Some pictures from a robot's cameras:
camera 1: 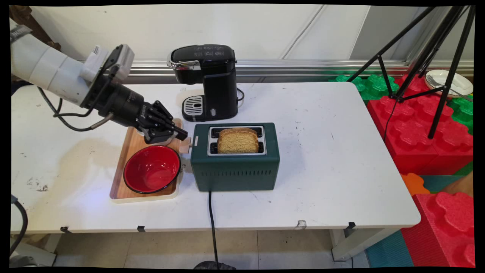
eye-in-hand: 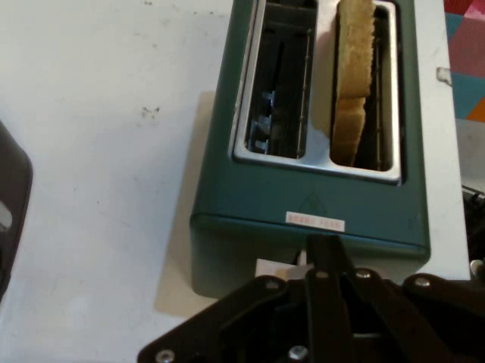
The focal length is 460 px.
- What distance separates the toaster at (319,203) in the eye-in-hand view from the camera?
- About 8.8 inches
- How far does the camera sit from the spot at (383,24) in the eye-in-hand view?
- About 11.9 inches
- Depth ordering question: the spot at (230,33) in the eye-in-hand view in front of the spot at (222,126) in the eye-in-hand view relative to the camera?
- No
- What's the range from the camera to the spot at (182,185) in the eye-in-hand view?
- About 16.0 inches
